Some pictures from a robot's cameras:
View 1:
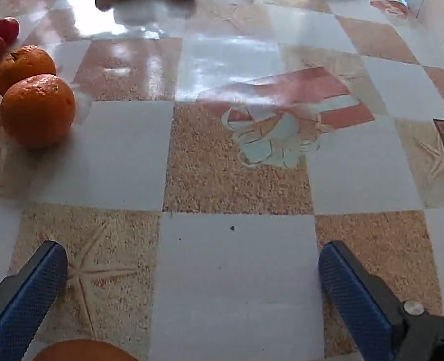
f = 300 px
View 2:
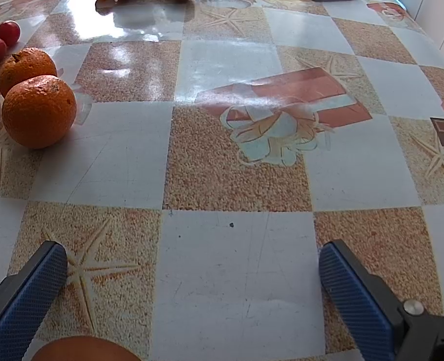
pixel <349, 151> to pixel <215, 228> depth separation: 0.03 meters.
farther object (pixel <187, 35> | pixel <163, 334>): Pixel <187, 35>.
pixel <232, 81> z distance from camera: 0.17 meters.
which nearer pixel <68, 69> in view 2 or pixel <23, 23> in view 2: Pixel <68, 69> in view 2.
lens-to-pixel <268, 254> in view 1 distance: 0.12 meters.
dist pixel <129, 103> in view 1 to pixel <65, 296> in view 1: 0.10 meters.
